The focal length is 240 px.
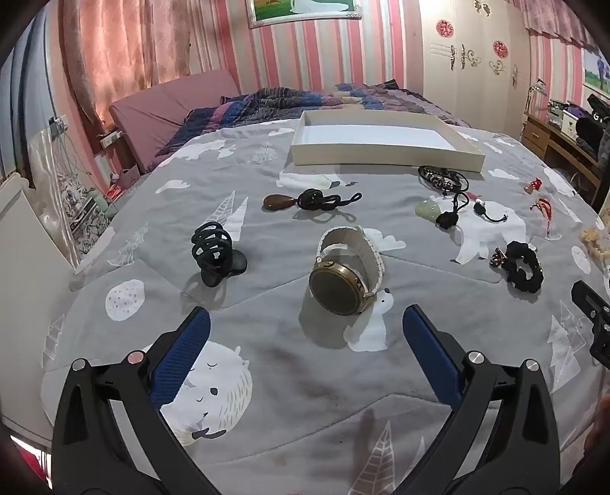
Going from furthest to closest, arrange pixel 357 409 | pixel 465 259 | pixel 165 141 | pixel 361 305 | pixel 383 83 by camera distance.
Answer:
pixel 383 83 > pixel 165 141 > pixel 465 259 > pixel 361 305 > pixel 357 409

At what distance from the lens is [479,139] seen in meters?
0.429

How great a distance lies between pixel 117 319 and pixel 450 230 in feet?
1.202

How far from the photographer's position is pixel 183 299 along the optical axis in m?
0.193

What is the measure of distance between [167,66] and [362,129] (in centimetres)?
204.7

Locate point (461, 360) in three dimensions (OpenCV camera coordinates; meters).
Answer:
(0.056, 0.042, 0.063)

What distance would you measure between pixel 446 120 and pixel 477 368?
140.9 centimetres

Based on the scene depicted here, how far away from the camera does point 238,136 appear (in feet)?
1.630

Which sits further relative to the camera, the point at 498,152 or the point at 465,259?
the point at 498,152

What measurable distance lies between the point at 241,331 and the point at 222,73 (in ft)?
10.148

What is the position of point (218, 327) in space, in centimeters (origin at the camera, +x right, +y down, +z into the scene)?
(-6.9, 6.8, 17.1)

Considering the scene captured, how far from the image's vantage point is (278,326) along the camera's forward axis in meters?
0.170

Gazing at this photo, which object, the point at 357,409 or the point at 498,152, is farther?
the point at 498,152

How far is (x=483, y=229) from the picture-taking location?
21.8 cm

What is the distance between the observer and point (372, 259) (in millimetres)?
191

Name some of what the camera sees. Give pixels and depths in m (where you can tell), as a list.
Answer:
- pink headboard (172, 110): 1.443 m
- open white box (381, 143)
- grey bedspread (267, 400): 0.128 m
- white band (343, 278)

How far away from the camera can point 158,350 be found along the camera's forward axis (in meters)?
0.070

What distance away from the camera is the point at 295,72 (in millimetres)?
2370
